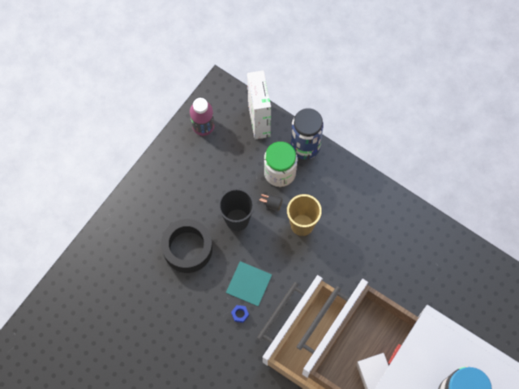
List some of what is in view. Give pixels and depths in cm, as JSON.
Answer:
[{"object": "box", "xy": [259, 104], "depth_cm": 202.7}, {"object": "jar", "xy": [306, 133], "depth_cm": 202.9}]

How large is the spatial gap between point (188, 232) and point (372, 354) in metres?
0.510

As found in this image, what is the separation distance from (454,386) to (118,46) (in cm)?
181.4

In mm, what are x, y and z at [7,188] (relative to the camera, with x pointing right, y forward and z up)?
(-757, 2899, 18)

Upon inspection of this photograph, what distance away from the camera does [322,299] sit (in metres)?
2.042

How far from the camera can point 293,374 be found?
193.7cm

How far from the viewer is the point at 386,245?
6.882ft

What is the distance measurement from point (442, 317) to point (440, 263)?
323mm

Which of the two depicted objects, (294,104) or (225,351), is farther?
(294,104)

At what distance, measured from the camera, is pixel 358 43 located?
3.056 metres

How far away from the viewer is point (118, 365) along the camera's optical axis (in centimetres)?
201.3

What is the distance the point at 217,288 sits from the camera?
2067 mm

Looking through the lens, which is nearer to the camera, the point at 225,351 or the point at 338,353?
the point at 338,353

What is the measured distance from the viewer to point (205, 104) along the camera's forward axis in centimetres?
208.3

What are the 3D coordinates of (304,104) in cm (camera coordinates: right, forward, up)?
(13.9, 298.7, 28.0)

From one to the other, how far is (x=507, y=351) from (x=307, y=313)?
16.74 inches

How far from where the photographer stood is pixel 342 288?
206.6 centimetres

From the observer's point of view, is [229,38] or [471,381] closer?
[471,381]
